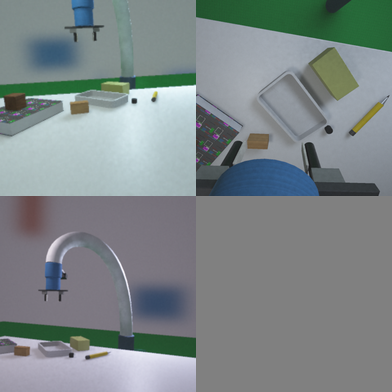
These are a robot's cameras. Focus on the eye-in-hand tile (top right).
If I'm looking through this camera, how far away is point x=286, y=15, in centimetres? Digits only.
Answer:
79.5
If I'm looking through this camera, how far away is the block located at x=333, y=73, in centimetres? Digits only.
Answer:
27.5
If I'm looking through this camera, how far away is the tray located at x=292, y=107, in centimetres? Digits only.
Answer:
33.9
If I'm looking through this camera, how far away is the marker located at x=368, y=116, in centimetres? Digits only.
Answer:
35.2
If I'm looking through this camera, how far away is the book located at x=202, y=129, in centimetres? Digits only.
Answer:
31.0
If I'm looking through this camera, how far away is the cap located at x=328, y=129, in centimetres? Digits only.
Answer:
35.5
